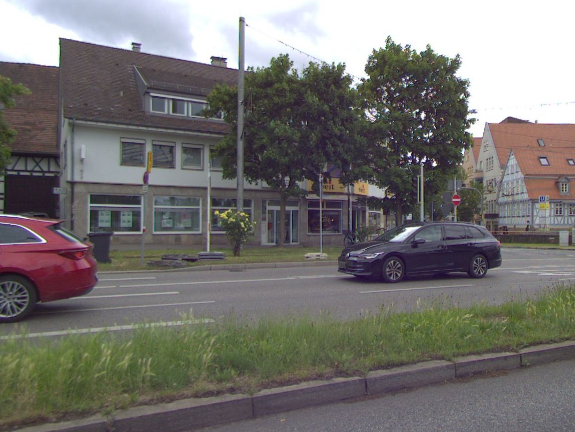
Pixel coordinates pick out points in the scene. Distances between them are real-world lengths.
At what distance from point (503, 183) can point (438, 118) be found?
3886 cm

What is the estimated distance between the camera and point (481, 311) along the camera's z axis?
6407 mm

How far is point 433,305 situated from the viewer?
619 centimetres

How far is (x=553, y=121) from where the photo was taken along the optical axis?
7229 centimetres

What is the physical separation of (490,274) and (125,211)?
21.7 metres

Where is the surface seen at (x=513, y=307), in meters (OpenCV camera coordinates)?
(3.09, 1.20, 6.32)

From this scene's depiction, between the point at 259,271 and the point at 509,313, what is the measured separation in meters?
8.13

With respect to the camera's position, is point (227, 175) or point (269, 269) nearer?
point (269, 269)

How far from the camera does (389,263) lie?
11511 millimetres

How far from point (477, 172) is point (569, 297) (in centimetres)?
7488

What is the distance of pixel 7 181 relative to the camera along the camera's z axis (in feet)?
130

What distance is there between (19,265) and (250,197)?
24.4m

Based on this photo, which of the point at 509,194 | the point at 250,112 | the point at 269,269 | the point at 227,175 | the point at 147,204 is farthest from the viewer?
the point at 509,194

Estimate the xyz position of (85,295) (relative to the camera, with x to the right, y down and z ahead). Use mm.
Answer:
(-2911, 1118, 7459)

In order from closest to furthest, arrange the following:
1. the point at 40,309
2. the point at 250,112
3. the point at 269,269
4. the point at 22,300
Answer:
the point at 22,300 < the point at 40,309 < the point at 269,269 < the point at 250,112

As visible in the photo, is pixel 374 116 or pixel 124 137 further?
pixel 124 137

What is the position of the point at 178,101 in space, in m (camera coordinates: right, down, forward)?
(-7.11, -7.31, 33.21)

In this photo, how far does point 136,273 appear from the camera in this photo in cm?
770

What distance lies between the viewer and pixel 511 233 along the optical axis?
39563mm

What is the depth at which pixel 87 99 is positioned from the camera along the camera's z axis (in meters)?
27.7

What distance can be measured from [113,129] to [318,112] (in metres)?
11.7

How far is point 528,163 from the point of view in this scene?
187 ft

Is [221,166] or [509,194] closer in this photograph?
[221,166]
